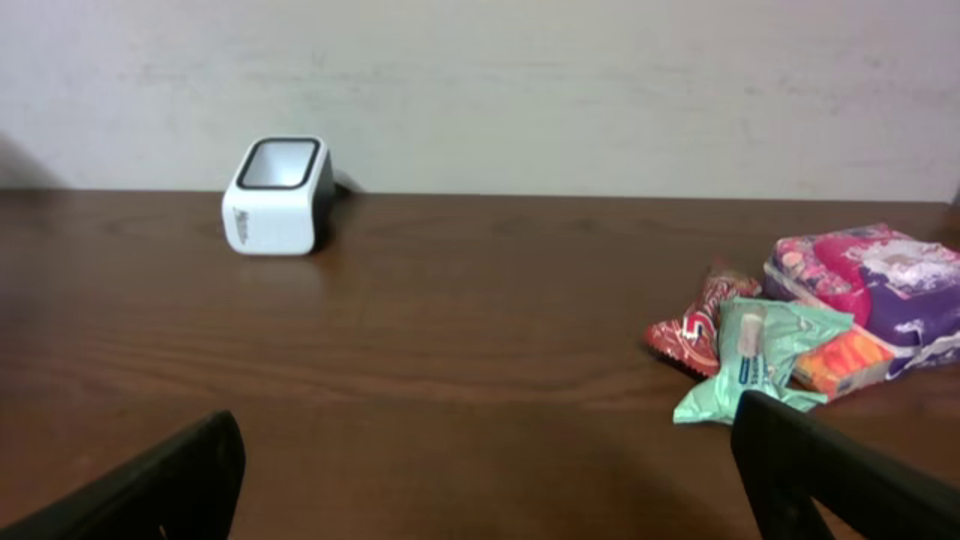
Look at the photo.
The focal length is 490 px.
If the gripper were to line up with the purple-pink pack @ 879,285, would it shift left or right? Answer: right
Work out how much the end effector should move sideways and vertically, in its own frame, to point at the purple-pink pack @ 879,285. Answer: Right: 28.1 cm; down: 8.0 cm
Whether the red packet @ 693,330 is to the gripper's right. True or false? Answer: True
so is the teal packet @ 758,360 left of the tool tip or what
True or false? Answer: False
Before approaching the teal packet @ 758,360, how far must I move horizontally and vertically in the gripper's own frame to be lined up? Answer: Right: 17.5 cm; down: 10.7 cm
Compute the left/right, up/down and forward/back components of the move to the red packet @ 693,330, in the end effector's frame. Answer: Right: 14.4 cm; down: 10.1 cm; forward: 20.6 cm
